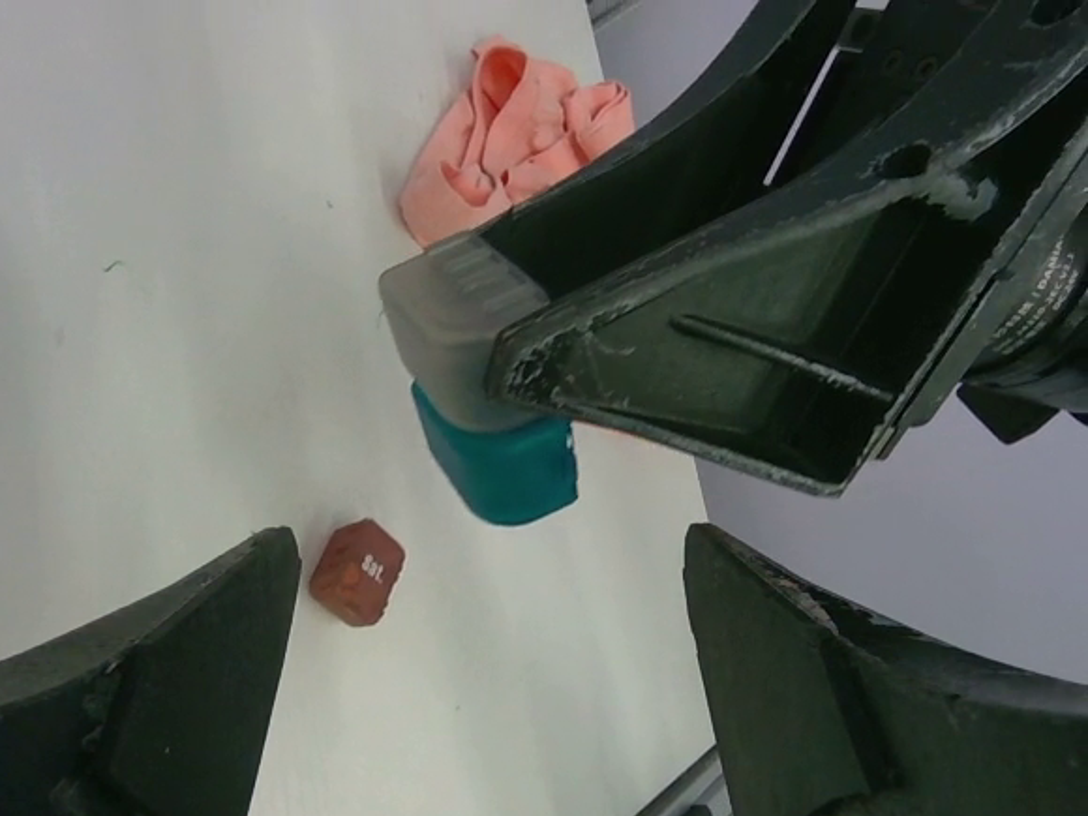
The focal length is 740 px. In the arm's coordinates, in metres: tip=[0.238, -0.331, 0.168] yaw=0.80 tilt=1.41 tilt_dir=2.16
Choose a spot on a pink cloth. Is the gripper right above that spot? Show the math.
Pink cloth: at (522, 130)
Where the gripper would land: (113, 634)
Offset right in the image ≈ 0.183 m
Offset up in the image ≈ 0.358 m
Image right, in the arm's axes = (cos(yaw), sin(yaw)) = (cos(0.80), sin(0.80)) = (0.697, 0.717)
Image up, in the arm's axes = (-sin(yaw), cos(yaw)) = (-0.717, 0.697)
Move = offset right × image right + offset up × image up = 0.183 × (0.697, 0.717) + 0.358 × (-0.717, 0.697) = (-0.129, 0.381) m
Goal = tip + move = (0.238, -0.331) + (-0.129, 0.381) = (0.109, 0.050) m
Length of the move = √((-0.129)² + 0.381²) = 0.402 m
Lined up (within 0.02 m)? 0.402 ≥ 0.02, so no
